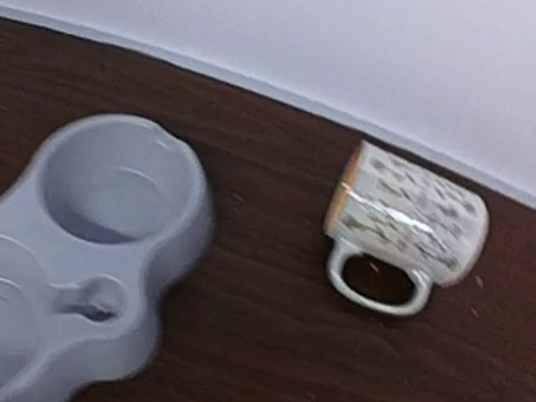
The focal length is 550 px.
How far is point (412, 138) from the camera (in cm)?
58.1
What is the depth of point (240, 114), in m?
0.55
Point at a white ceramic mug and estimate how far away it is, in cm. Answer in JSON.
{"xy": [395, 214], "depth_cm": 41.9}
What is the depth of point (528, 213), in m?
0.56
